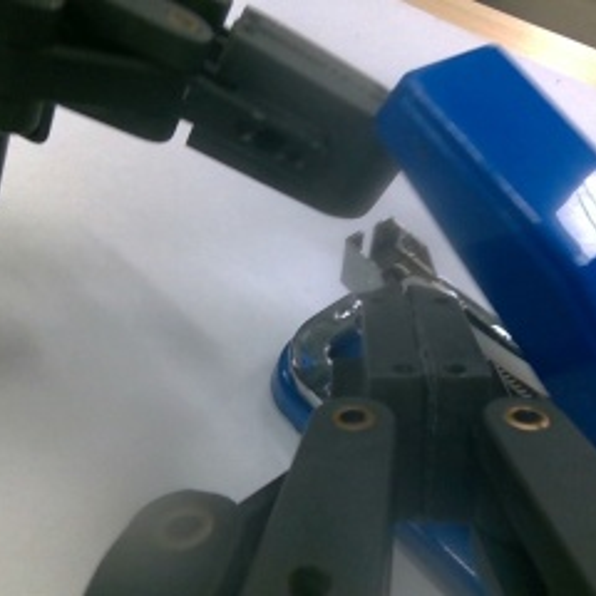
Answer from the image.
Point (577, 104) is 0.00 m above the table.
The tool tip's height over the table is 0.04 m.
